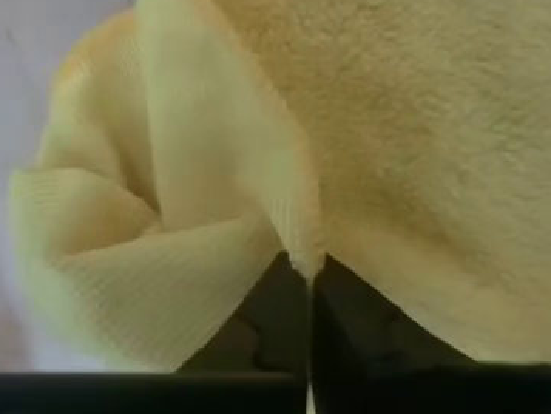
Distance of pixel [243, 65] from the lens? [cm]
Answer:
~11.2 cm
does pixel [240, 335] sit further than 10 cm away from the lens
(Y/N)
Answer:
N
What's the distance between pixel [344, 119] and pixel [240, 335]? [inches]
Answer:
~2.4 in
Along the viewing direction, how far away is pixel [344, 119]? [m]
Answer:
~0.113 m
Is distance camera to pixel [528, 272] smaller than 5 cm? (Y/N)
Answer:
N
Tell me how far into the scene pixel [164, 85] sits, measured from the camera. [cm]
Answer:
~12.0 cm
